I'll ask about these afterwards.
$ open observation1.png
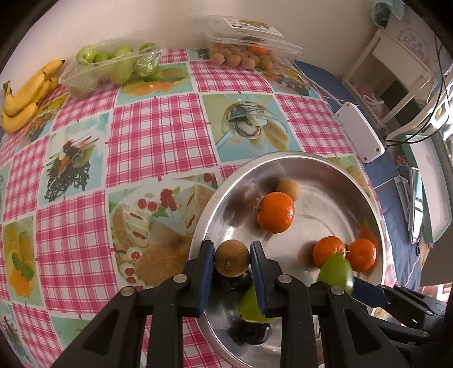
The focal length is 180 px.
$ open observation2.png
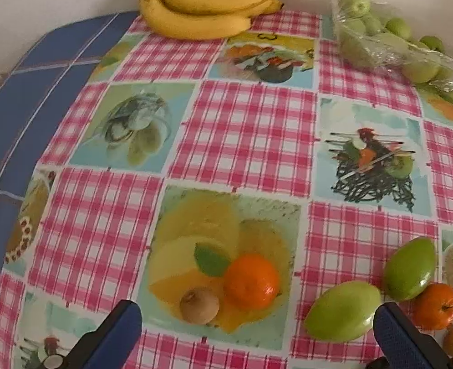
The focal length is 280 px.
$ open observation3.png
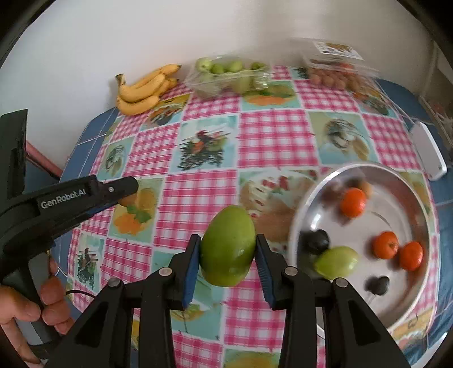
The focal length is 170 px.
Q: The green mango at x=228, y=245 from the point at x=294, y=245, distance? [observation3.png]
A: 3.8 in
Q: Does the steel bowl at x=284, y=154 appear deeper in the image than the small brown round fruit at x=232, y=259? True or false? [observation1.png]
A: True
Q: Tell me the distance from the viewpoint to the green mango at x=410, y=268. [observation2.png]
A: 6.1 in
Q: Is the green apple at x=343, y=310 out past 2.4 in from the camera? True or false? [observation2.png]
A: True
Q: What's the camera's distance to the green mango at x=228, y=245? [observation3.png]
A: 4.0 in
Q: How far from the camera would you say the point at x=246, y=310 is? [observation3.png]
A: 6.9 in
